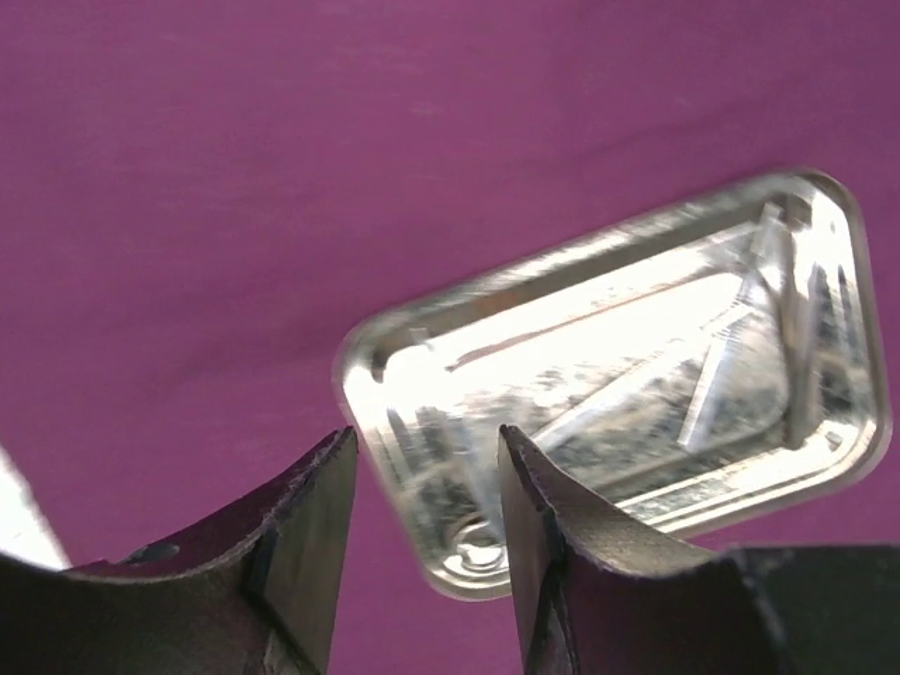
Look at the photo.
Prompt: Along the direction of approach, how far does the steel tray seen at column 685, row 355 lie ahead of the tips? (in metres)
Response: 0.091 meters

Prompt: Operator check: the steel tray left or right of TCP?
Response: right

